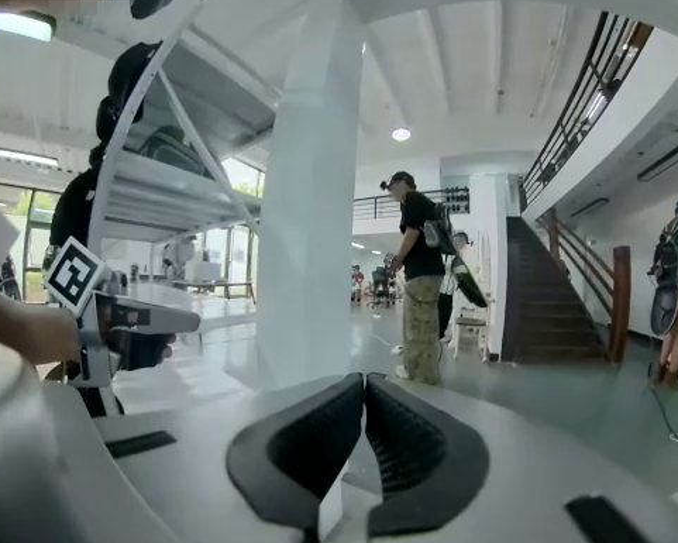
Q1. Who is nearer to the camera, the spot at pixel (224, 145) or the spot at pixel (522, 171)?
A1. The spot at pixel (224, 145)

Q2. What distance is the spot at pixel (399, 145) from the camera at? Don't use digits.
A2. Six hundred centimetres

Q3. What depth does the camera see the spot at pixel (423, 181) at? Don't use digits.
A3. Five hundred eighty-one centimetres

Q4. Camera distance of the spot at pixel (446, 198)? Don't use digits.
A4. Five hundred seventy-six centimetres

